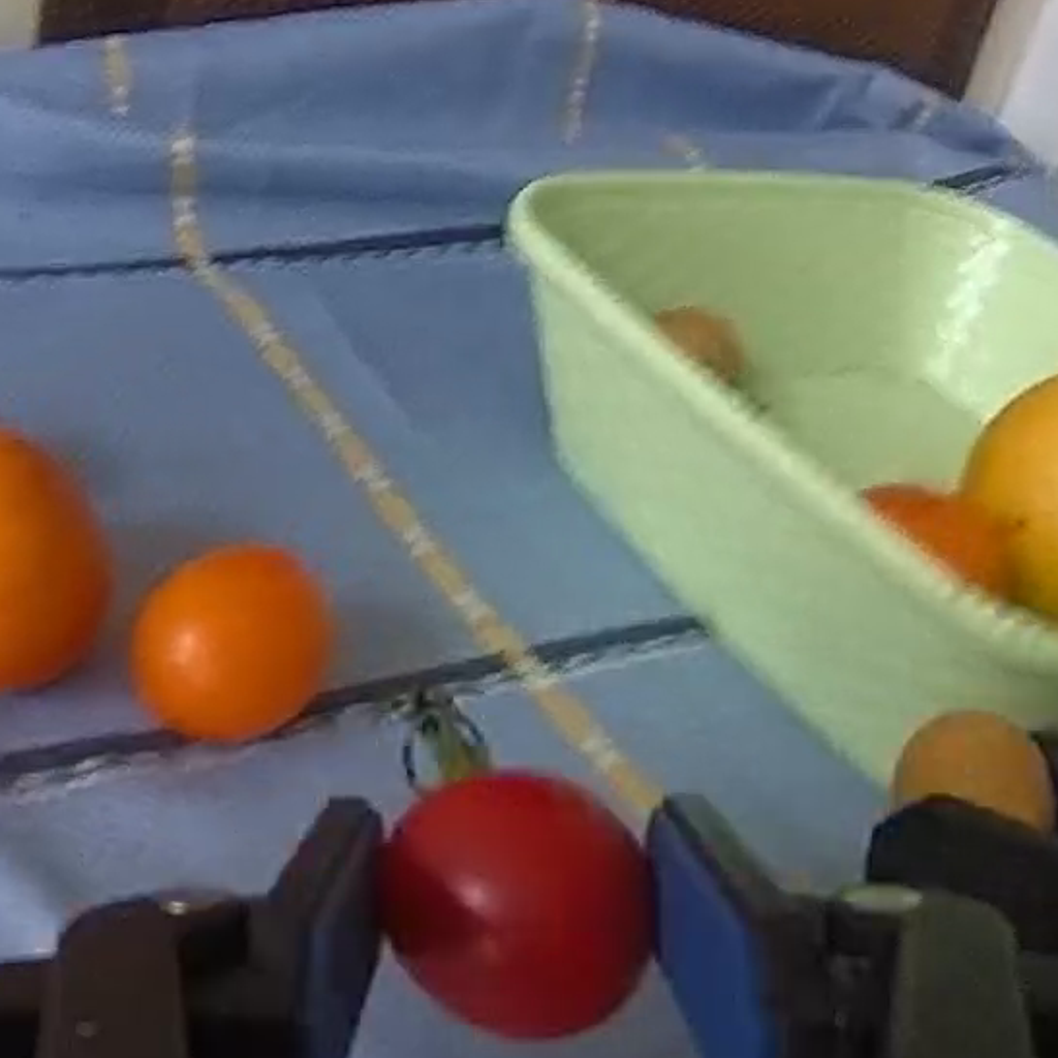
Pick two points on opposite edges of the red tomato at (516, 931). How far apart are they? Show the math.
True size: about 2.7 cm
Opposite edges: (516, 772), (516, 1037)
Apparent size = 1037 - 772 = 265 px
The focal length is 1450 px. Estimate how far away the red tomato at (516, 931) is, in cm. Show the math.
Distance = focal length * true size / apparent size = 1450 * 2.7 / 265 = 14.8 cm
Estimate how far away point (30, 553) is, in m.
0.200
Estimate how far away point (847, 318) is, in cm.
37.2
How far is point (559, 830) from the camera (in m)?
0.139
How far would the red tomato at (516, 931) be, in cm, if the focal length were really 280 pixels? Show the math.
Distance = focal length * true size / apparent size = 280 * 2.7 / 265 = 2.9 cm
